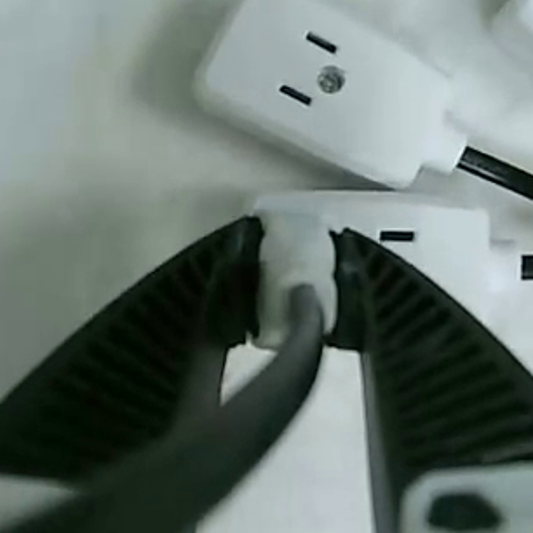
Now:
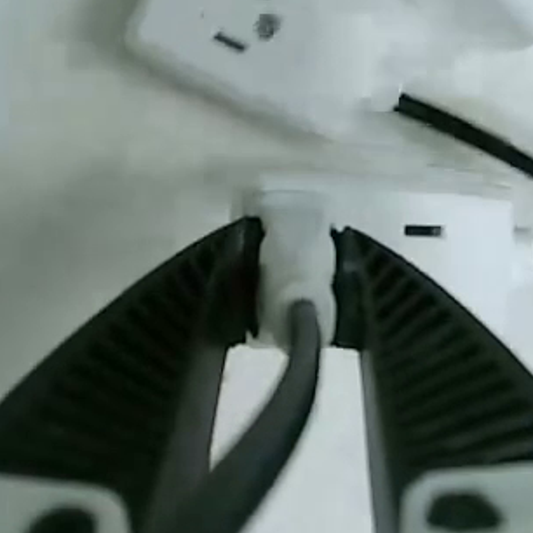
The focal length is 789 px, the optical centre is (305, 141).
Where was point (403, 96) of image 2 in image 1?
[467, 148]
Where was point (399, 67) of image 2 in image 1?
[462, 120]
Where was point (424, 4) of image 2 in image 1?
[481, 64]
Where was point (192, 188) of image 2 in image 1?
hidden
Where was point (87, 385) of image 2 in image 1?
on the gripper
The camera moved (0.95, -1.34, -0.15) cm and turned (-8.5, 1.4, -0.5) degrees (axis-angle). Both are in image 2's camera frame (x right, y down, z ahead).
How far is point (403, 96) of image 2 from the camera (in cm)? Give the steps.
Match in image 1: (467, 148)
Lens distortion: small
Without the rotation = (467, 148) rotated by (8.5, -1.4, 0.5) degrees = (449, 32)
Shift in y = 32 - 96 = -64 px
Pixels from centre = 32 - 141 = -109 px
Depth = (focal length · move down - pixels from centre · move ahead) / shift = (789 · (-1.34) - (-109) · (-0.15)) / (-64) = (-1057.26 - 16.35) / (-64) = -1073.61 / (-64) = 16.8 cm
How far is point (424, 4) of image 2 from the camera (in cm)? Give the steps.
Match in image 1: (481, 64)
Lens distortion: small
Without the rotation = (481, 64) rotated by (8.5, -1.4, 0.5) degrees = (466, -55)
Shift in y = -55 - 4 = -59 px
Pixels from centre = -55 - 141 = -196 px
Depth = (focal length · move down - pixels from centre · move ahead) / shift = (789 · (-1.34) - (-196) · (-0.15)) / (-59) = (-1057.26 - 29.4) / (-59) = -1086.66 / (-59) = 18.4 cm
